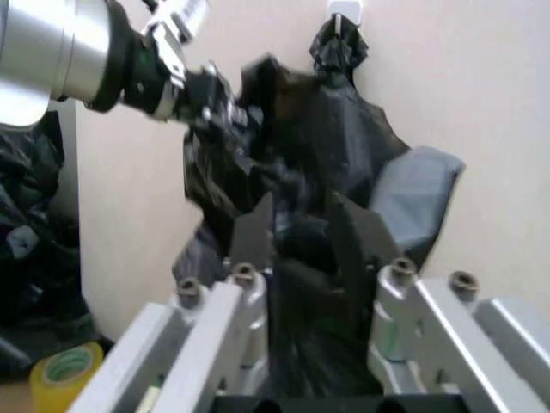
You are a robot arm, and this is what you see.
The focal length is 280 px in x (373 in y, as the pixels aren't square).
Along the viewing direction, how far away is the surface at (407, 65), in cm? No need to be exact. ~39 centimetres
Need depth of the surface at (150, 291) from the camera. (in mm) ~638 millimetres
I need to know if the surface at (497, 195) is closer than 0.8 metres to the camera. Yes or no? yes
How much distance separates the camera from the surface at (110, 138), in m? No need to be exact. ~0.63 metres
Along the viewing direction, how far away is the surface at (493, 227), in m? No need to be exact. ~0.37 metres
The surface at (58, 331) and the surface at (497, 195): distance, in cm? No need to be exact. ~88 centimetres
